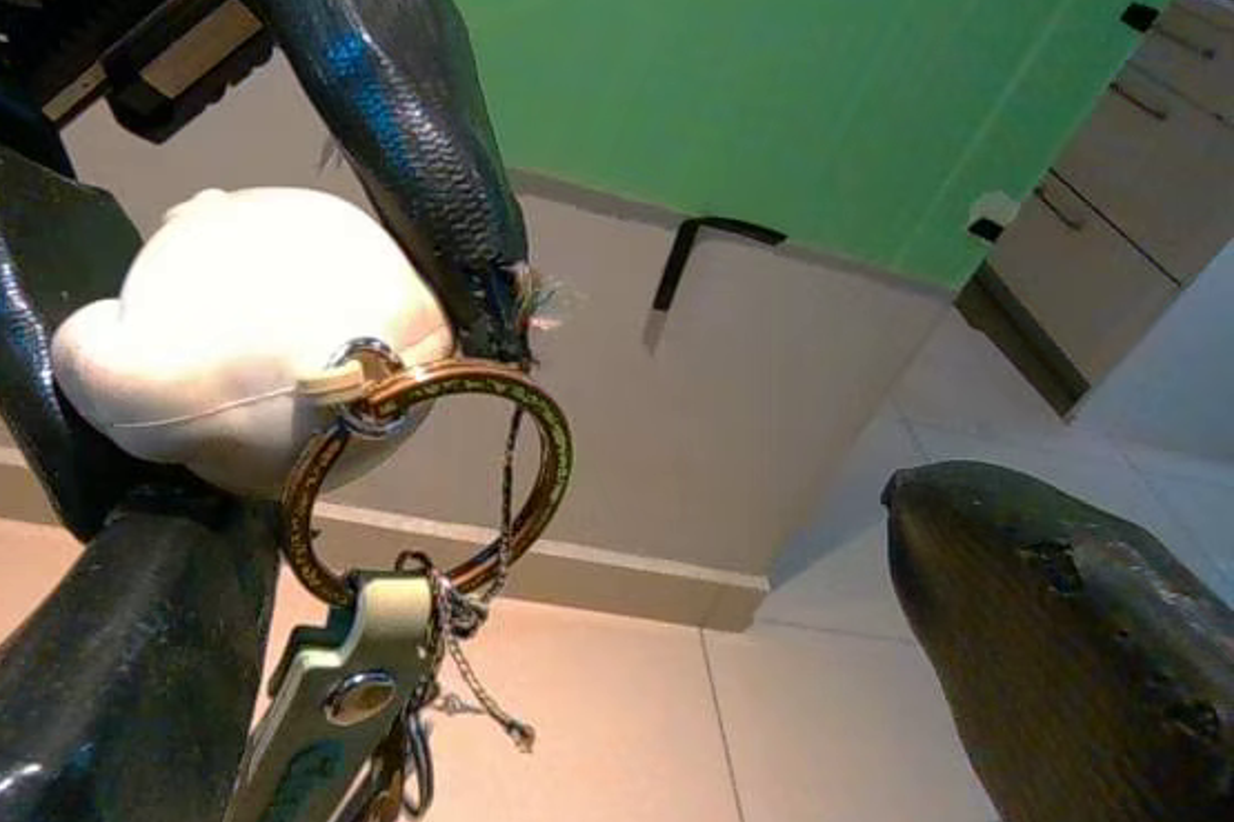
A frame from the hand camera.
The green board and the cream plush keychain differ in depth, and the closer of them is the cream plush keychain.
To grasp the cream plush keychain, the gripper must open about 3.2 centimeters.
